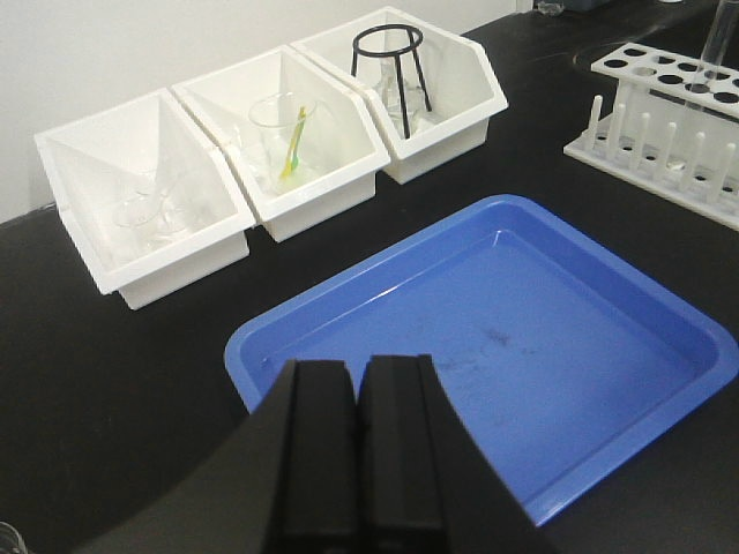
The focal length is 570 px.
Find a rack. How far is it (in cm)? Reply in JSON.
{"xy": [670, 115], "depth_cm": 57.0}
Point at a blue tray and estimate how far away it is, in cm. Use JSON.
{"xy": [520, 335], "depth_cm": 48.3}
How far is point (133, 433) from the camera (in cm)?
47.1
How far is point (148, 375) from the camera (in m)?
0.512
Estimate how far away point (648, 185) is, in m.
0.596
